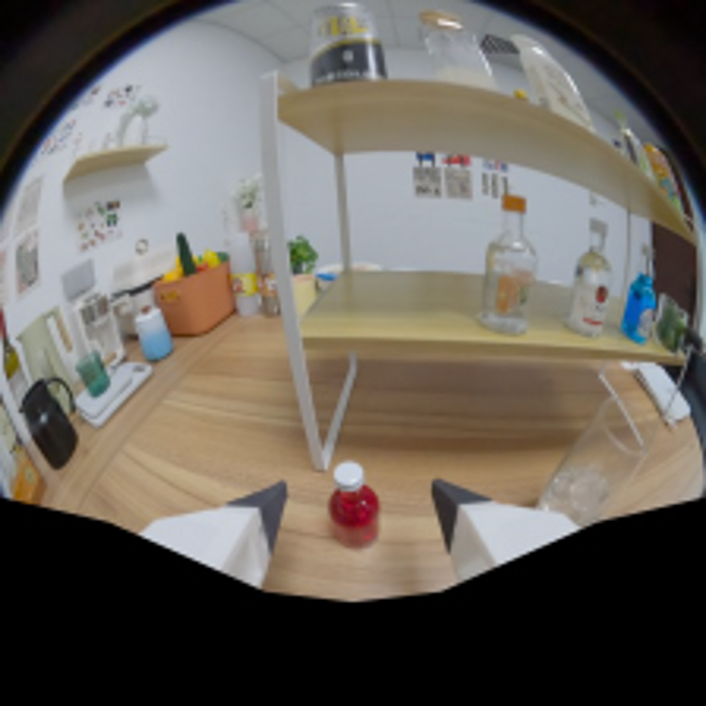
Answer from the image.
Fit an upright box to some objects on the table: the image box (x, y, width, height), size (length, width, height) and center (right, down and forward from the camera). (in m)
- red bottle: [328, 460, 50, 88], [0.033, 0.027, 0.099], [0.001, 0.120, 0.174] m

